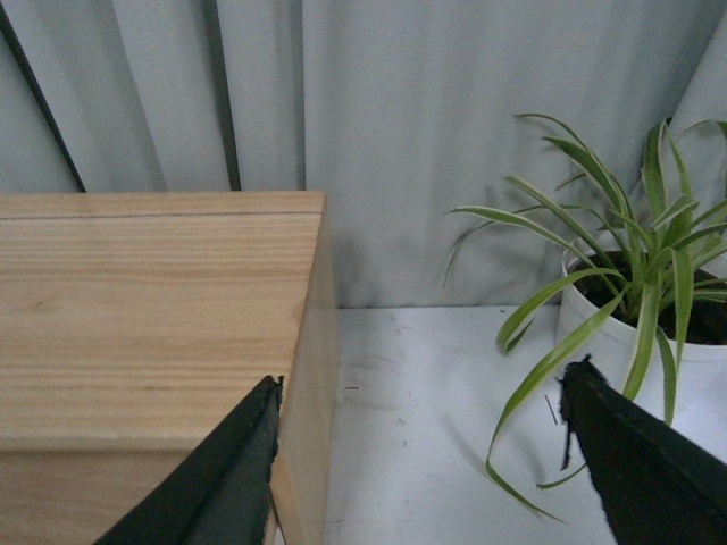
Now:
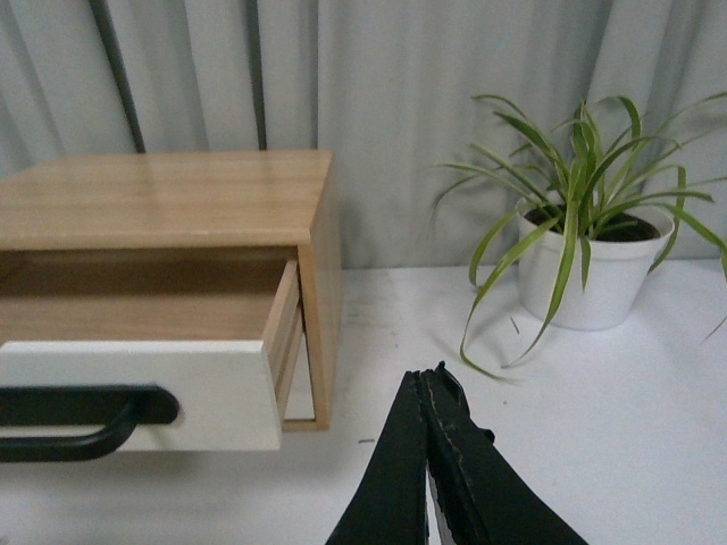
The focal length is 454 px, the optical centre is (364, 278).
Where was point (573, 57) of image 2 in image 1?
[657, 62]
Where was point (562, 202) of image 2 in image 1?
[618, 250]
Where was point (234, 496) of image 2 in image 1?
out of view
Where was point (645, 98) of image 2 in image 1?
out of view
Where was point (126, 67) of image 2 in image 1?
[36, 76]
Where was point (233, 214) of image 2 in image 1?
[164, 377]
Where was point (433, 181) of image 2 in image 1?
[455, 217]
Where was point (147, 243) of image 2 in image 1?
[19, 449]
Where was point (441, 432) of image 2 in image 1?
on the gripper
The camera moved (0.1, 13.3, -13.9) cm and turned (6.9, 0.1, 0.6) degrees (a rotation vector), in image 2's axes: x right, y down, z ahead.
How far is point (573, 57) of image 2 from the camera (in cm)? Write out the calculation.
Match in image 1: (657, 62)
Lens distortion: small
Corrected for the turn = (657, 62) rotated by (-6.9, -0.1, -0.6) degrees = (640, 123)
Shift in x = 640 - 573 = 67 px
Pixels from centre = 640 - 364 = 276 px
Depth = (focal length × move right - pixels from centre × move ahead) / shift = (454 × 0.1 - 276 × (-13.9)) / 67 = (45.4 - (-3836.4)) / 67 = 3881.8 / 67 = 57.9 cm
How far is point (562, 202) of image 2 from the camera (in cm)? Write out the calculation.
Match in image 1: (618, 250)
Lens distortion: small
Corrected for the turn = (618, 250) rotated by (-6.9, -0.1, -0.6) degrees = (617, 302)
Shift in y = 302 - 202 = 100 px
Pixels from centre = 302 - 278 = 24 px
Depth = (focal length × move down - pixels from centre × move ahead) / shift = (454 × 13.3 - 24 × (-13.9)) / 100 = (6038.2 - (-333.6)) / 100 = 6371.8 / 100 = 63.7 cm
